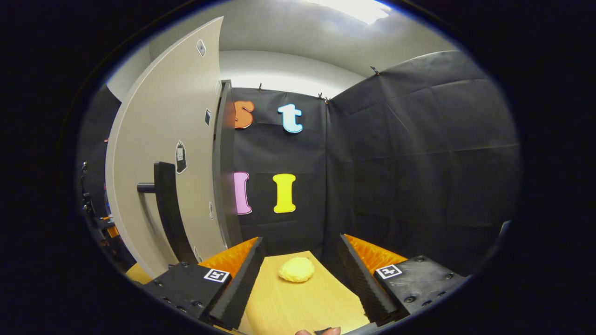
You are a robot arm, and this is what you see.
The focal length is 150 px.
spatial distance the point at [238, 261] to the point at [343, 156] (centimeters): 83
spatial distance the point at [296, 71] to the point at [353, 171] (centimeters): 108
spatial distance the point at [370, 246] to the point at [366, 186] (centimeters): 64
